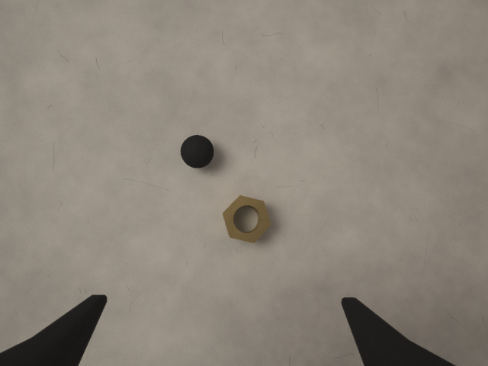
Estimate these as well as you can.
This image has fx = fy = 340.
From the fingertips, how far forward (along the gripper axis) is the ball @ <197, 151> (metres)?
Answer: Roughly 0.127 metres.
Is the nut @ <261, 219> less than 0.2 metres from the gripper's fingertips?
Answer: Yes.
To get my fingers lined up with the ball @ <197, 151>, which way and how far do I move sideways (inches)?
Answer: My estimate is 0.9 inches left.
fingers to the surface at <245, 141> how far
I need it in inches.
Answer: It's 6.3 inches.
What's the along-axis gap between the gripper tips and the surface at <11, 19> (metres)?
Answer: It's 0.188 metres.
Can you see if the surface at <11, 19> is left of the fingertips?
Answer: Yes.
